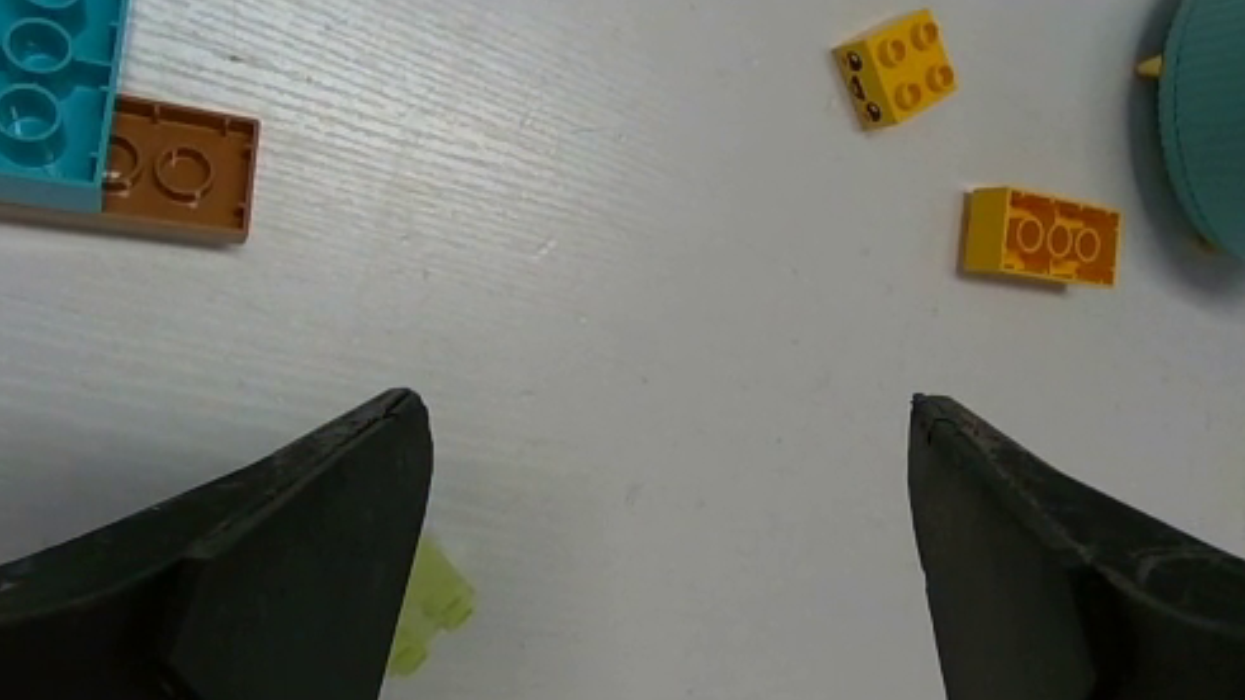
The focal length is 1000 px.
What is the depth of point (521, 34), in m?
0.297
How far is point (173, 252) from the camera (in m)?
0.255
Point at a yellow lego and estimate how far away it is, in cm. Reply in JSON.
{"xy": [898, 72], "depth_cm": 34.4}
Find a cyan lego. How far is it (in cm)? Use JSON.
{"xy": [41, 13], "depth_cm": 22.0}
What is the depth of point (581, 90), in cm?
30.8
